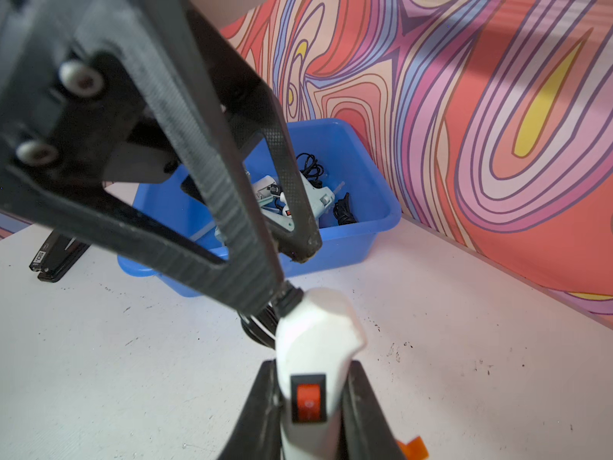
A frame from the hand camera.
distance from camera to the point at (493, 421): 32.0 centimeters
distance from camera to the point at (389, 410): 33.0 centimeters
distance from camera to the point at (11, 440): 32.3 centimeters
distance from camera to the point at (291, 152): 13.6 centimeters
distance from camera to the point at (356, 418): 6.5 centimeters
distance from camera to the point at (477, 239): 50.3 centimeters
